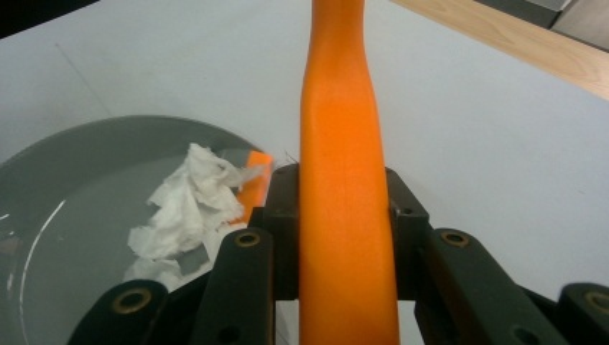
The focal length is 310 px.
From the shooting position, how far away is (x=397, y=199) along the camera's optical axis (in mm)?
83

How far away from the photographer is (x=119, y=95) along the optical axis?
27.2 centimetres

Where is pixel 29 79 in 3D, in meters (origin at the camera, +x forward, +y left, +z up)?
(0.287, 0.254, 0.085)

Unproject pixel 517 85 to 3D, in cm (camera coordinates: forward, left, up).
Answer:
(25.9, -17.8, 7.2)

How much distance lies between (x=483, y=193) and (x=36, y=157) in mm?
311

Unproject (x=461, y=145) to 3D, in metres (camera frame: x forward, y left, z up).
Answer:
(0.229, -0.116, 0.019)

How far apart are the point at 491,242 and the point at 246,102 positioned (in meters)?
0.204

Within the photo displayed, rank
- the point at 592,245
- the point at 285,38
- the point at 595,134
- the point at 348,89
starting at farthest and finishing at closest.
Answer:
the point at 285,38 > the point at 595,134 > the point at 592,245 > the point at 348,89

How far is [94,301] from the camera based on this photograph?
17.9 centimetres

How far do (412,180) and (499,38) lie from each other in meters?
0.220

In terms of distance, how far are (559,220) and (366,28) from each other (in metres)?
0.230

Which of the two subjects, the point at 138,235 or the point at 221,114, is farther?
the point at 221,114

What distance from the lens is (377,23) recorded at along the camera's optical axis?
312 millimetres

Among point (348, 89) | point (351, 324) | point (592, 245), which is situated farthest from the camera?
point (592, 245)

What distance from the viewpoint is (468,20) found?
339 mm

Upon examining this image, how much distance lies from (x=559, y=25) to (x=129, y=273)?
5.995 feet

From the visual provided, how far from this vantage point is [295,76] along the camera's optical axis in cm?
27.5

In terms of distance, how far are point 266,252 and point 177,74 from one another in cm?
26.4

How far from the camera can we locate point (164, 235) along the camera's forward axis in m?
0.192

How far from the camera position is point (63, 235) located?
0.663 feet

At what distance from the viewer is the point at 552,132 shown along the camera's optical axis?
232 millimetres

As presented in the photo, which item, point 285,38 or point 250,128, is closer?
point 250,128

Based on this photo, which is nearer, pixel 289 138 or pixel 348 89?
pixel 348 89
